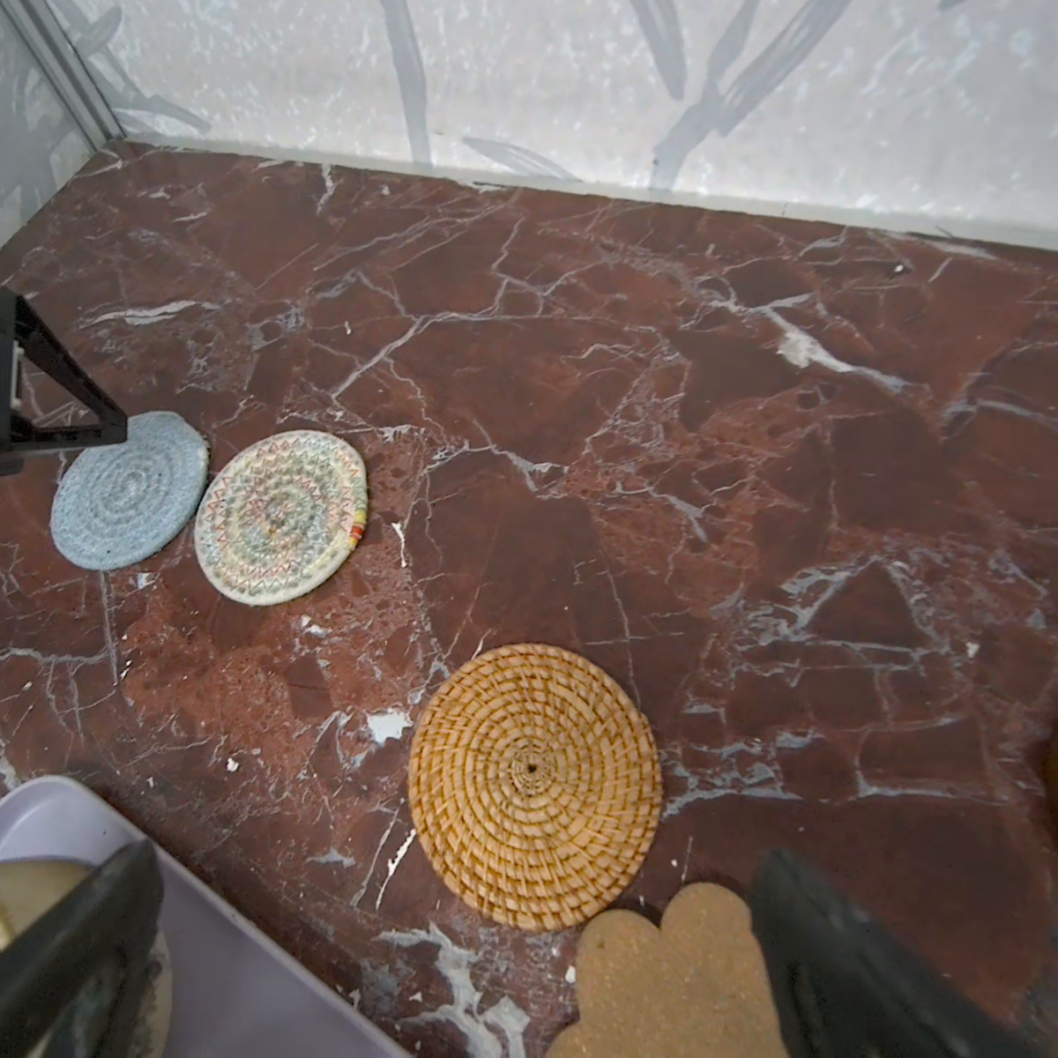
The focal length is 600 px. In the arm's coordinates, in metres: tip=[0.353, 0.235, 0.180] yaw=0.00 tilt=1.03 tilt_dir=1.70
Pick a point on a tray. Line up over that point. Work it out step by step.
Tray: at (253, 1008)
Spot straight below the gripper: (526, 900)
Offset right in the image ≈ -0.111 m
Offset up in the image ≈ -0.034 m
Image right, in the arm's axes = (cos(yaw), sin(yaw)) = (cos(0.00), sin(0.00)) = (1.000, 0.000)
Image up, in the arm's axes = (-sin(yaw), cos(yaw)) = (0.000, 1.000)
Move = offset right · image right + offset up · image up = -0.111 · (1.000, 0.000) + (-0.034) · (0.000, 1.000) = (-0.111, -0.034) m
Goal = tip + move = (0.353, 0.235) + (-0.111, -0.034) = (0.242, 0.201) m
Length of the move = √((-0.111)² + (-0.034)²) = 0.116 m
Lined up already (within 0.02 m)? 0.116 ≥ 0.02, so no
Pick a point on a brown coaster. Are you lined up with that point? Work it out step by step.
Brown coaster: at (671, 986)
Spot straight below the gripper: (526, 900)
Offset right in the image ≈ 0.050 m
Offset up in the image ≈ -0.026 m
Image right, in the arm's axes = (cos(yaw), sin(yaw)) = (cos(0.00), sin(0.00)) = (1.000, 0.000)
Image up, in the arm's axes = (-sin(yaw), cos(yaw)) = (0.000, 1.000)
Move = offset right · image right + offset up · image up = 0.050 · (1.000, 0.000) + (-0.026) · (0.000, 1.000) = (0.050, -0.026) m
Goal = tip + move = (0.353, 0.235) + (0.050, -0.026) = (0.403, 0.209) m
Length of the move = √(0.050² + (-0.026)²) = 0.056 m
Lined up (within 0.02 m)? 0.056 ≥ 0.02, so no
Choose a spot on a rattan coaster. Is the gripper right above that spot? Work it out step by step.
Rattan coaster: at (535, 773)
Spot straight below the gripper: (526, 900)
Offset right in the image ≈ 0.007 m
Offset up in the image ≈ 0.044 m
Image right, in the arm's axes = (cos(yaw), sin(yaw)) = (cos(0.00), sin(0.00)) = (1.000, 0.000)
Image up, in the arm's axes = (-sin(yaw), cos(yaw)) = (0.000, 1.000)
Move = offset right · image right + offset up · image up = 0.007 · (1.000, 0.000) + 0.044 · (0.000, 1.000) = (0.007, 0.044) m
Goal = tip + move = (0.353, 0.235) + (0.007, 0.044) = (0.360, 0.279) m
Length of the move = √(0.007² + 0.044²) = 0.045 m
Lined up (within 0.02 m)? 0.045 ≥ 0.02, so no
